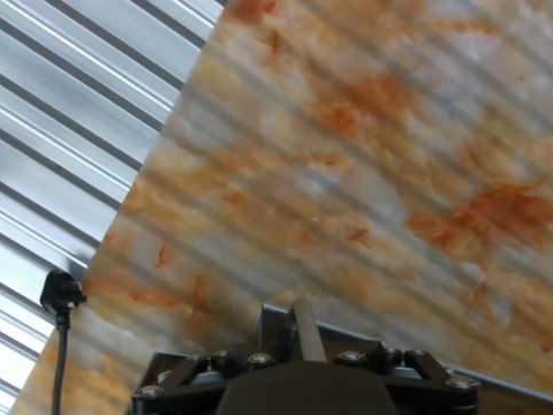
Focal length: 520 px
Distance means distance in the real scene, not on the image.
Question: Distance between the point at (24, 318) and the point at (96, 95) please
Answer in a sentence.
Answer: I get 0.214m.

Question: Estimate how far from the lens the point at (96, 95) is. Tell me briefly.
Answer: Somewhere near 0.463m.

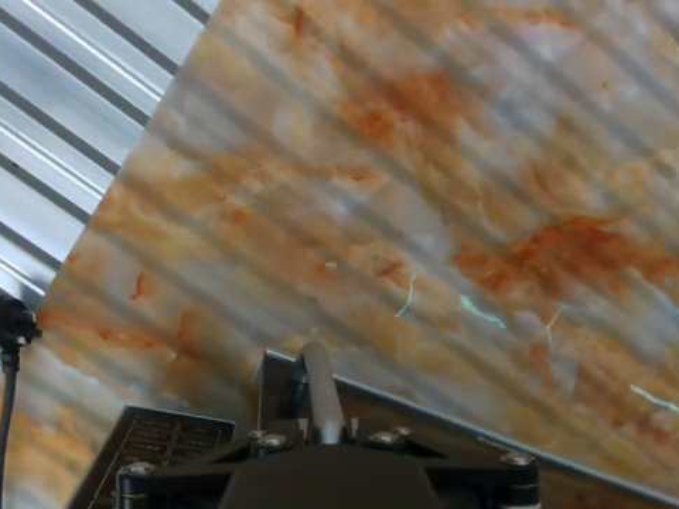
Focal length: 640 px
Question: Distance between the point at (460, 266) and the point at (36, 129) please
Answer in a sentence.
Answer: I get 0.317m.

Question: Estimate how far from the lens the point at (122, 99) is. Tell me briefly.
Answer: Somewhere near 0.441m.

